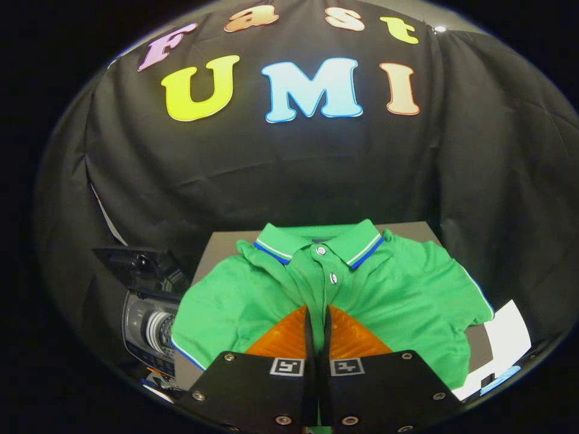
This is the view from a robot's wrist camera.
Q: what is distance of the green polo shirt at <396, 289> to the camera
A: 7.4 inches.
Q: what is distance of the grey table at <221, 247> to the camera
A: 12.1 inches.
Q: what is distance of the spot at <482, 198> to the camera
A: 20.3 inches.
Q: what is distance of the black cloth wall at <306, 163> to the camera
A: 29.1 inches.
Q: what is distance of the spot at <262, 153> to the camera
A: 28.1 inches.
